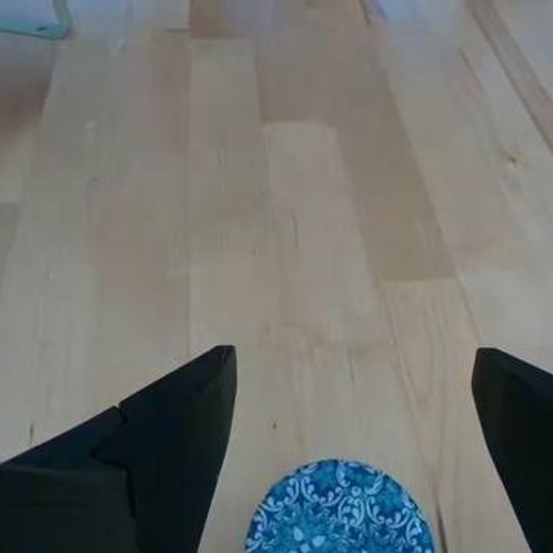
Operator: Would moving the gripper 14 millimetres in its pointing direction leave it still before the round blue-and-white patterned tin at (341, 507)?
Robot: yes
